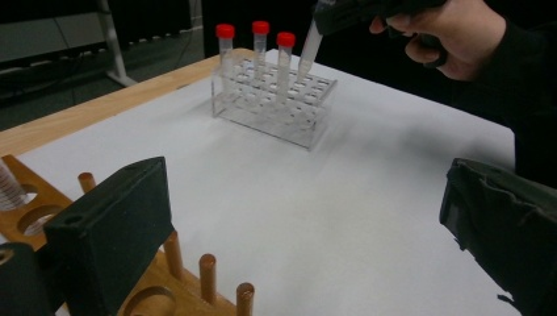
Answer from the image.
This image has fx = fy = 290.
> Which is the closer of the two, pixel 154,154 or pixel 134,94?
pixel 154,154
> I'd like the distance from the camera to pixel 319,128. Measure in centimetres. Just the number.
38.7
> distance from camera to pixel 38,69? Measure in centimetres. Just the number.
173.8
> Check if pixel 137,286 is closer to camera than pixel 175,15. Return a boolean.
true
> What's the distance from my viewpoint to pixel 37,179? Measure in centimetres. Just the number.
18.6
> Distance between pixel 175,15 and pixel 38,69 please
Measure in centimetres. Just the number.
106.5
